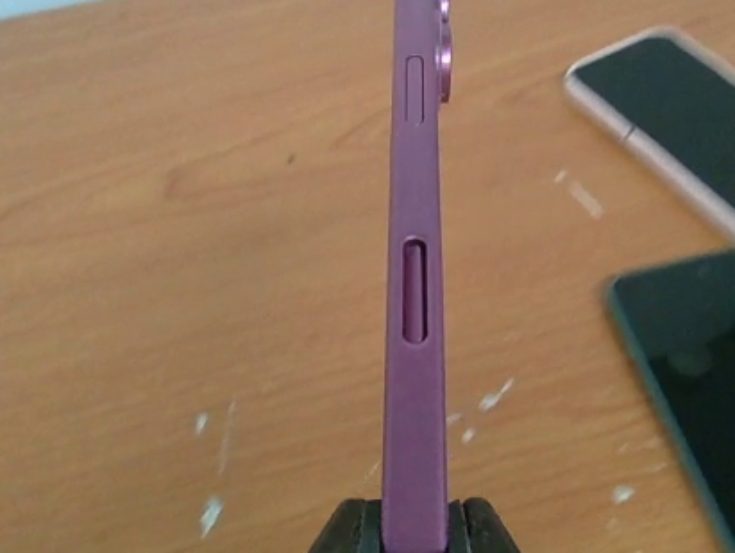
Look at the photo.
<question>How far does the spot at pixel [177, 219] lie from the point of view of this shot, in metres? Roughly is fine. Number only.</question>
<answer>0.35</answer>
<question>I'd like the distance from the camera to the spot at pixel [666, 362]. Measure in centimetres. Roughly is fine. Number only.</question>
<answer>27</answer>
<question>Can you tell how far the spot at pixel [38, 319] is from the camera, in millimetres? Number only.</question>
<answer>325</answer>
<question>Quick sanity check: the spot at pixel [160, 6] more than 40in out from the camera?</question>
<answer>No.</answer>
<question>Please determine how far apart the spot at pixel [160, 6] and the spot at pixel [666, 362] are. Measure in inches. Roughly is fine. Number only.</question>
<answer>15</answer>
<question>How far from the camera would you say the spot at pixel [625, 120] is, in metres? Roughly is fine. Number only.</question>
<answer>0.35</answer>
